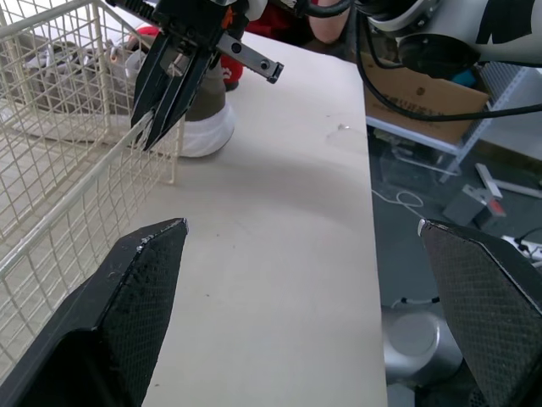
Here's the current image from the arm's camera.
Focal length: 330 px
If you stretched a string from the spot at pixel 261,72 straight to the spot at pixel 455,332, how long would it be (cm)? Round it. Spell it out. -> eighteen centimetres
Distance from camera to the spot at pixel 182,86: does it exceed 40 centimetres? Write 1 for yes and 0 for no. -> 0
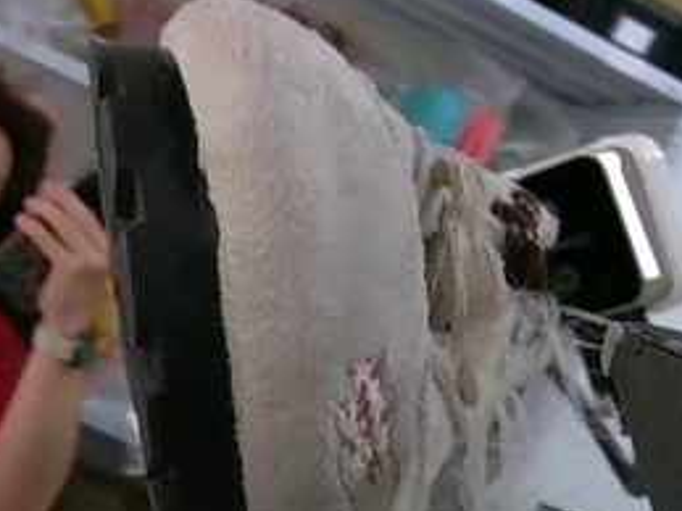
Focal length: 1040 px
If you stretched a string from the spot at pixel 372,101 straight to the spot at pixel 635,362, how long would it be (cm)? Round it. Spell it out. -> five centimetres
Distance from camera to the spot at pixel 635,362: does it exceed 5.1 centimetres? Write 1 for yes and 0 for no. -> 1
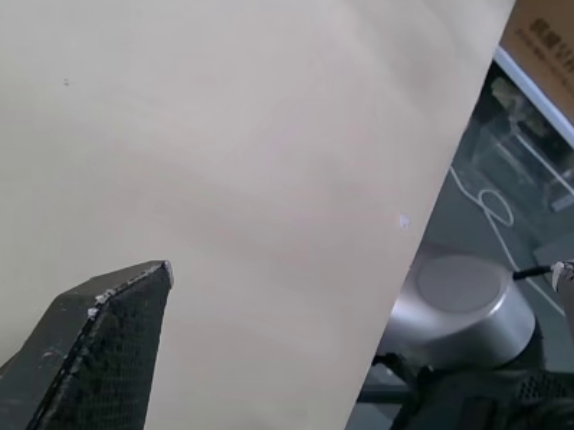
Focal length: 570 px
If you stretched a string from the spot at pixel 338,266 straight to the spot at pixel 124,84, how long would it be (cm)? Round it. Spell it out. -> seven centimetres
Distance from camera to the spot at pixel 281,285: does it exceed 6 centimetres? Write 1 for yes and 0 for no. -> 1
